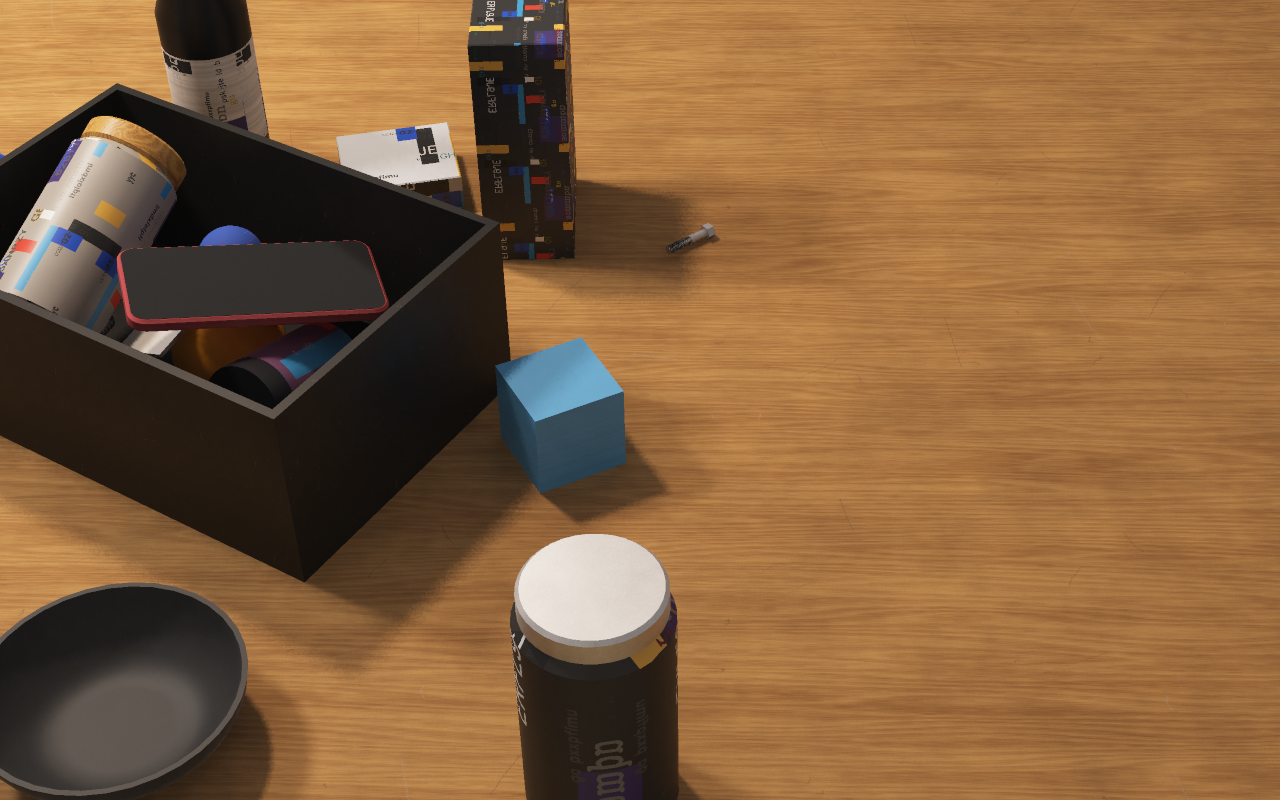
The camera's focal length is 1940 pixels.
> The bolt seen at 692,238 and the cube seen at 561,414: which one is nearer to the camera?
The cube.
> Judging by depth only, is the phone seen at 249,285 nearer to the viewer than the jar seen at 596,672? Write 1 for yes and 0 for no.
0
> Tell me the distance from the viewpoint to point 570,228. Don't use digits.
Fifty inches.
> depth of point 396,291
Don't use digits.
Forty-seven inches.
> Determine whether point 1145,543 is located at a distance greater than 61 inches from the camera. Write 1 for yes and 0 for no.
0
